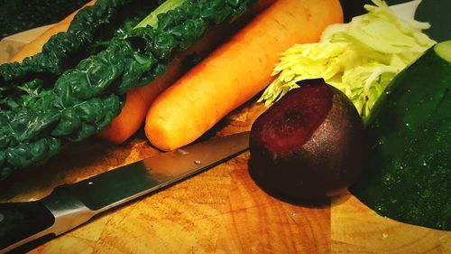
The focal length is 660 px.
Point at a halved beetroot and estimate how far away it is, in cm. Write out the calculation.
Pixel: (308, 144)
Endpoints: (263, 188), (350, 100)
Span in pixels = √((350 − 263)² + (188 − 100)²) = 124 px
Physical span ≈ 6.8 cm
Distance from the camera = focal length × physical span / span in pixels = 660 × 6.8 / 124 = 36.2 cm
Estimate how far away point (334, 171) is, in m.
0.36
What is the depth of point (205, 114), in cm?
42.6
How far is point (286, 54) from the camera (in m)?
0.48
